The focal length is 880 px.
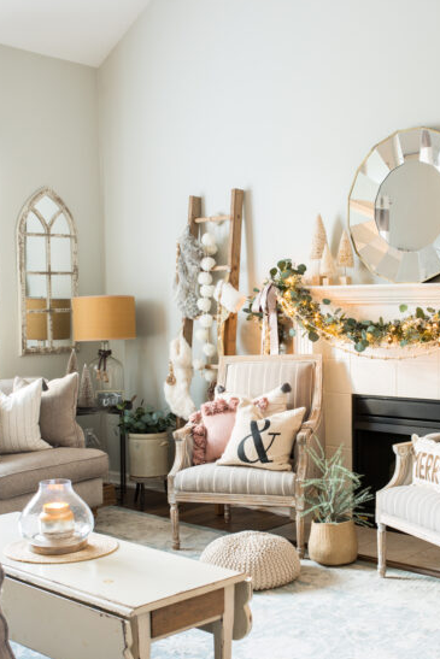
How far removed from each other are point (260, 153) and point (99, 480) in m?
2.15

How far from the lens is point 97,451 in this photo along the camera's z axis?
16.4ft

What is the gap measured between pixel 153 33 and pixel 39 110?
0.92 metres

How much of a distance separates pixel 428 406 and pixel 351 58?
6.32ft

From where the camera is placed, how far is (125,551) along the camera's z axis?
2.98 meters

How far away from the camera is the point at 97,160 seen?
6444 mm

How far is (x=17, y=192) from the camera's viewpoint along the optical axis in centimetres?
595

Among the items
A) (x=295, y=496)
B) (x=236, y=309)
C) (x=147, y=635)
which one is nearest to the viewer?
(x=147, y=635)

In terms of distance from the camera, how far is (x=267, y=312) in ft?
16.6

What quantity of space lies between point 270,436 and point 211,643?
144 cm

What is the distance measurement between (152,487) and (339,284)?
2.10 meters

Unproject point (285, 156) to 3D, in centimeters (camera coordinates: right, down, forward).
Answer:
(38, -101, 521)

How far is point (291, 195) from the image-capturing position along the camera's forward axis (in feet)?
17.0

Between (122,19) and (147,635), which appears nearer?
(147,635)

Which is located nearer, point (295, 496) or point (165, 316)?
point (295, 496)

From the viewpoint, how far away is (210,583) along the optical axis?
2.59 meters

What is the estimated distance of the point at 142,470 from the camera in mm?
5533

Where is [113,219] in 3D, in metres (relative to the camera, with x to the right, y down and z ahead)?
(-0.75, -0.78, 6.37)

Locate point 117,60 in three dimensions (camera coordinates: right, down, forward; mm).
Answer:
(-708, -1858, 6275)

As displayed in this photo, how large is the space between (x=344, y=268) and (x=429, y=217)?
23.7 inches

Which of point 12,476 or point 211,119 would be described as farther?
point 211,119

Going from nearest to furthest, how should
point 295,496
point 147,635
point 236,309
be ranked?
1. point 147,635
2. point 295,496
3. point 236,309

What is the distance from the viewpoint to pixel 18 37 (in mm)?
5883
